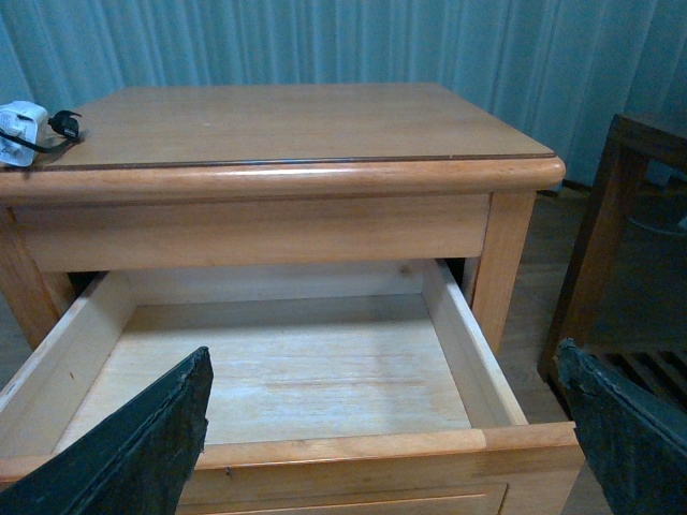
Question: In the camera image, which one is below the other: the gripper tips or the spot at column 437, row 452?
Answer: The spot at column 437, row 452.

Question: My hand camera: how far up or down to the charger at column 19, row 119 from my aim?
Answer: Up: 0.7 cm.

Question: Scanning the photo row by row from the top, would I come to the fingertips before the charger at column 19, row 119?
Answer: No.

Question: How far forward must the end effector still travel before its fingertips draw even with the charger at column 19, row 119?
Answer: 23.7 cm.

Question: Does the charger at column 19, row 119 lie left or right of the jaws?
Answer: Left.

